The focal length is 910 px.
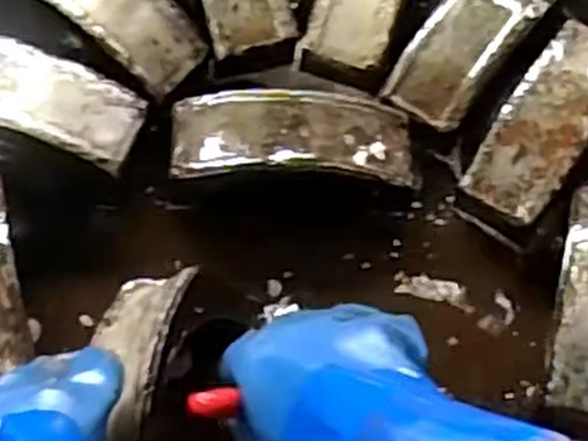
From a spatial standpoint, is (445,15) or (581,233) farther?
(445,15)

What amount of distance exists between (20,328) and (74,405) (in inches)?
3.96

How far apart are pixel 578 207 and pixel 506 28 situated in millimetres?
139

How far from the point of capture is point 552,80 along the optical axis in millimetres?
617

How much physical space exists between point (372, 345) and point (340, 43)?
280 mm

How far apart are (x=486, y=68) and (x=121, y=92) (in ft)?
0.808

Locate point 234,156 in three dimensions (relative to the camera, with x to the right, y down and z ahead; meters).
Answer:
(-0.037, -0.040, 0.589)

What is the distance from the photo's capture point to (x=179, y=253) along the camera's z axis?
1.999ft

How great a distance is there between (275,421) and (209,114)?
0.813 ft

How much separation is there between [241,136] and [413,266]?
0.143 metres

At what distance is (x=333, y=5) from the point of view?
648mm

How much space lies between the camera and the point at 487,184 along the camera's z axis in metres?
0.600

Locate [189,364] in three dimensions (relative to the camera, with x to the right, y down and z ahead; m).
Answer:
(-0.066, 0.093, 0.583)

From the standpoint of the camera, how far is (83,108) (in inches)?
22.99

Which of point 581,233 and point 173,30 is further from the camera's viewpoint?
point 173,30

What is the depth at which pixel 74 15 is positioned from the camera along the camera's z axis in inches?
24.12

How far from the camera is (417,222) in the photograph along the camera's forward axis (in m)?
0.625

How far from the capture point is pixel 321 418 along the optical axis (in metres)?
0.393

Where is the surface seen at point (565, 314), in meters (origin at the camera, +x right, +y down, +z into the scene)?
(0.163, 0.056, 0.539)

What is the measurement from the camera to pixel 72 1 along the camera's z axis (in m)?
0.617
